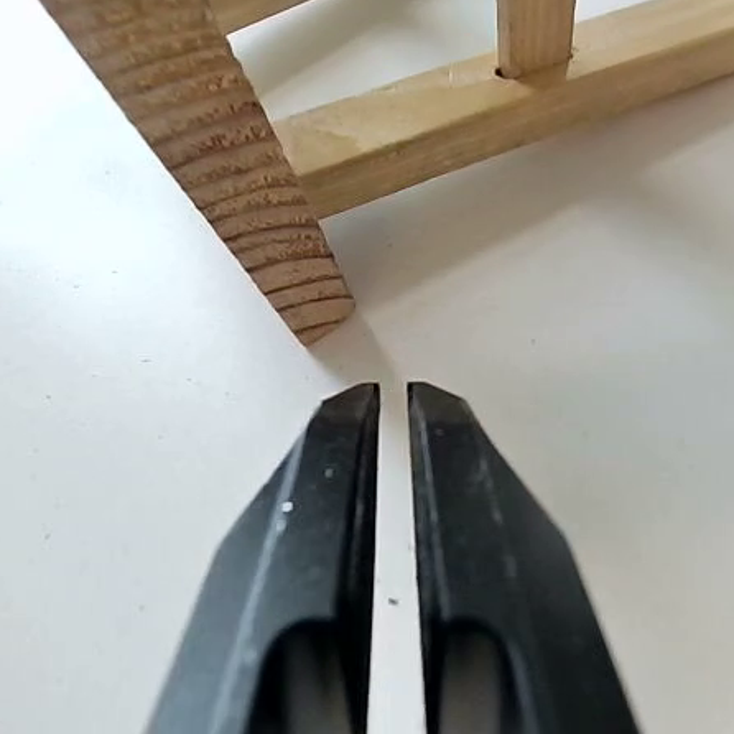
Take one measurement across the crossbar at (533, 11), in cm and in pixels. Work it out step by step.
True size ≈ 2.6 cm
Opposite edges: (497, 11), (575, 11)
Size in pixels = 575 − 497 = 78 px
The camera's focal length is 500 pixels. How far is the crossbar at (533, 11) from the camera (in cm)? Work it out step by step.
Distance from the camera = focal length × true size ÷ size in pixels = 500 × 2.6 ÷ 78 = 16.7 cm
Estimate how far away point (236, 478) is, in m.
0.149
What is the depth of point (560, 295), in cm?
16.4
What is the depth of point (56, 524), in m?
0.149
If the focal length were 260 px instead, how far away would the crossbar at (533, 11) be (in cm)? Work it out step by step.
Distance from the camera = focal length × true size ÷ size in pixels = 260 × 2.6 ÷ 78 = 8.7 cm
